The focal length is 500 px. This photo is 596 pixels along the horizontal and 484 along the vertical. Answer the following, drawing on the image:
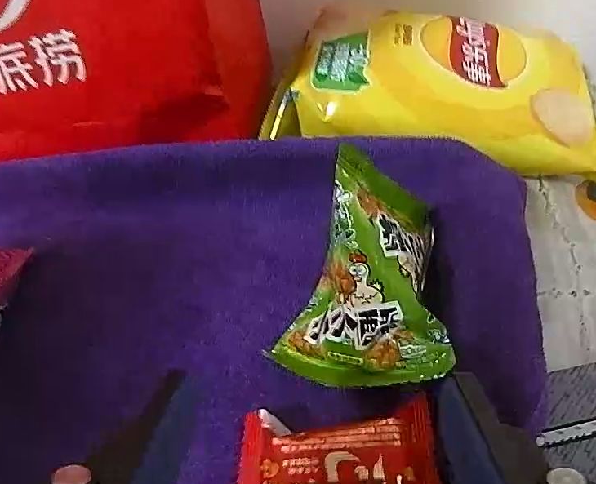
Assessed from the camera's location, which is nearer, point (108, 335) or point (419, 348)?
point (419, 348)

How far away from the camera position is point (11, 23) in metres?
0.193

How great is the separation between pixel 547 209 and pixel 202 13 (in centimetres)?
18.7

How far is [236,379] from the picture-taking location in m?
0.187

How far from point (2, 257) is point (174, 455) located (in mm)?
168

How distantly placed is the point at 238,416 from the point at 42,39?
0.188 metres

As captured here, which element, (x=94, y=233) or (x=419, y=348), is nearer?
(x=419, y=348)

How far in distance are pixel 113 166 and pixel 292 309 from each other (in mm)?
118

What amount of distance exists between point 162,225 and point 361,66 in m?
0.126

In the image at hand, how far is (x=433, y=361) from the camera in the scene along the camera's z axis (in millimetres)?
156

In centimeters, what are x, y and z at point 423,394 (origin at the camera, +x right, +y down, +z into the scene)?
(4.1, 5.0, 15.7)

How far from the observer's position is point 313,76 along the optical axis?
9.48 inches

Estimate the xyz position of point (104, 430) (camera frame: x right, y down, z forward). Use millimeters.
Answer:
(-77, 74, 178)

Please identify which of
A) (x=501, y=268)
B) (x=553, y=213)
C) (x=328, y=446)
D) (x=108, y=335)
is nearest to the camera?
(x=328, y=446)

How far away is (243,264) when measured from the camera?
220 mm

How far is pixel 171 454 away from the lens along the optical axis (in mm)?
91

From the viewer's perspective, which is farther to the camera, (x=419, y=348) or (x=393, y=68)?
(x=393, y=68)

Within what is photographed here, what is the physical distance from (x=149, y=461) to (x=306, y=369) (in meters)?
0.101

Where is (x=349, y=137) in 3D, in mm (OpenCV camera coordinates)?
(23, -48, 227)

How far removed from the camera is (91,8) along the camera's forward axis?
7.38 inches

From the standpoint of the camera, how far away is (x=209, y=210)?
0.786 ft

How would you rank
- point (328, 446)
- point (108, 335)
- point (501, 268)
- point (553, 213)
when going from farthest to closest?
1. point (553, 213)
2. point (108, 335)
3. point (501, 268)
4. point (328, 446)

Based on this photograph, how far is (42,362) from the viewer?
0.201m
